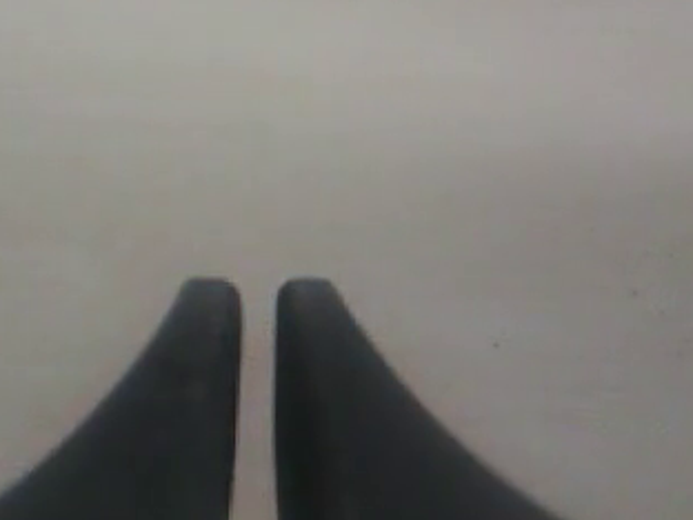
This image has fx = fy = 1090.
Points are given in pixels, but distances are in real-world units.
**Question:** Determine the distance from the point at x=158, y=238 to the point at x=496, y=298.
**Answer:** Looks like 0.120 m.

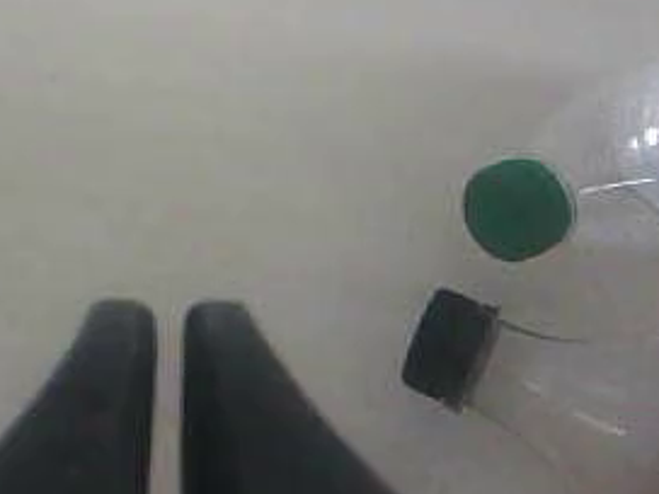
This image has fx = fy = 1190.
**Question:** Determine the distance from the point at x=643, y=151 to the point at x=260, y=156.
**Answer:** Looks like 0.128 m.

